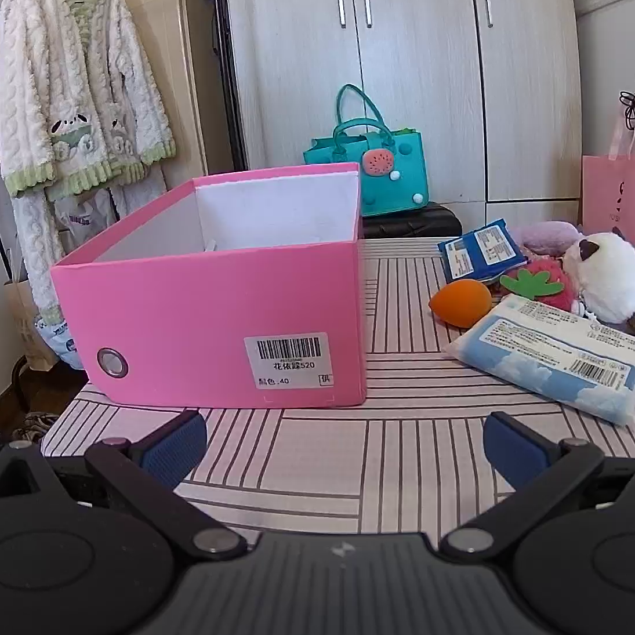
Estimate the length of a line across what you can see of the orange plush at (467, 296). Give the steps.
True size ≈ 4.8 cm
Opposite edges: (440, 321), (484, 283)
Apparent size = √((484 - 440)² + (321 - 283)²) = 58 px
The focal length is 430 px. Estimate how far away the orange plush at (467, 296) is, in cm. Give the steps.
Depth = focal length · true size / apparent size = 430 · 4.8 / 58 = 35.6 cm
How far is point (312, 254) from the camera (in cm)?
22.3
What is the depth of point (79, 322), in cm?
25.3
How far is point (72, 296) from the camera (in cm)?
24.2
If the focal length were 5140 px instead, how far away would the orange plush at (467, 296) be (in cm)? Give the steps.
Depth = focal length · true size / apparent size = 5140 · 4.8 / 58 = 425.4 cm
